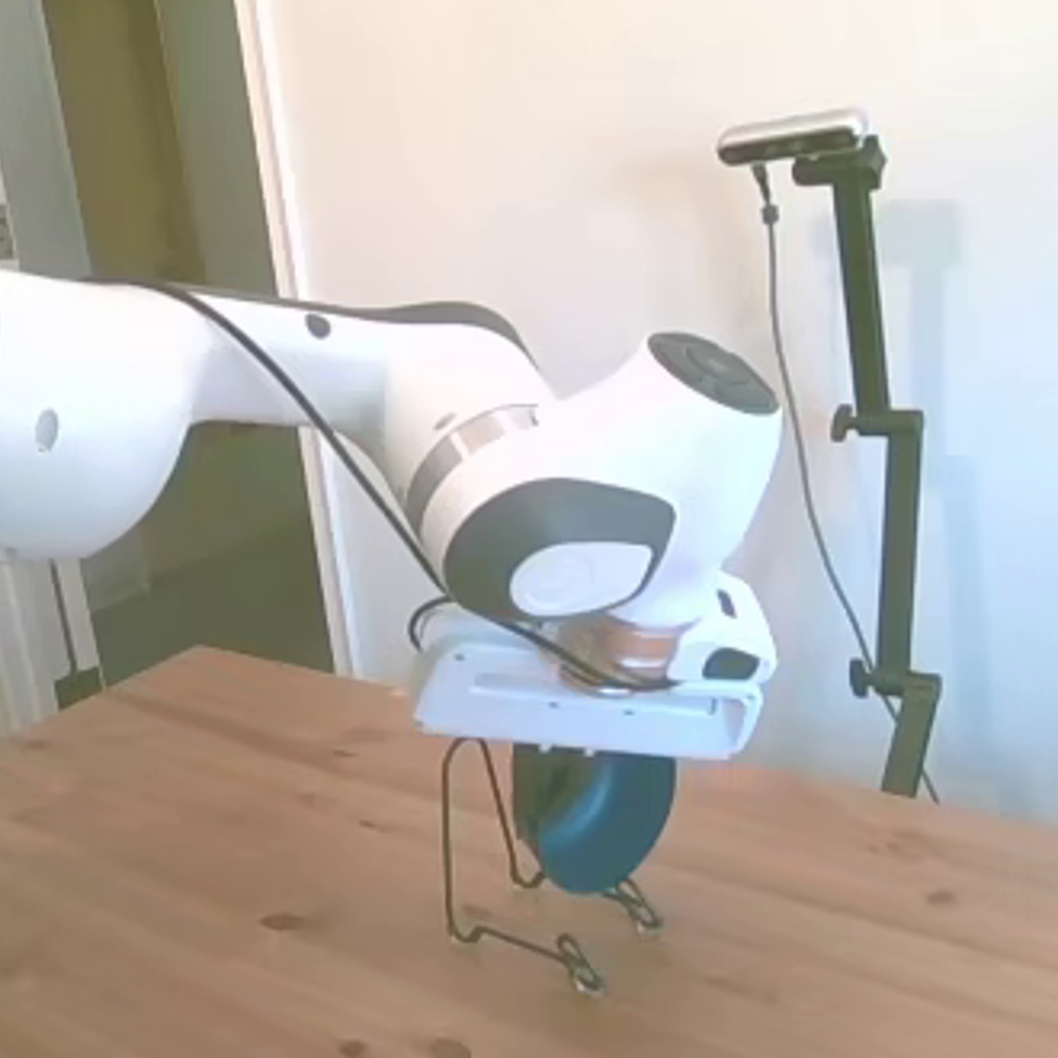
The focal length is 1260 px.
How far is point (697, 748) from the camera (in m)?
0.73
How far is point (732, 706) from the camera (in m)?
0.70
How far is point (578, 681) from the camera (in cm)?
67.7
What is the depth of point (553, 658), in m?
0.68
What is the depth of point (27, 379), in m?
0.42
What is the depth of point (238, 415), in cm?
59.6
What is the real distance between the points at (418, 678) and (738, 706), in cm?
18.0
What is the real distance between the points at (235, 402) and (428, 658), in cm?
18.7
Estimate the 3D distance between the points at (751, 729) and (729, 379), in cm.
23.5
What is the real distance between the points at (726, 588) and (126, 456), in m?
0.38
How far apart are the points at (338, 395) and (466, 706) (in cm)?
19.7
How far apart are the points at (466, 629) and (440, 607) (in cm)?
1.8
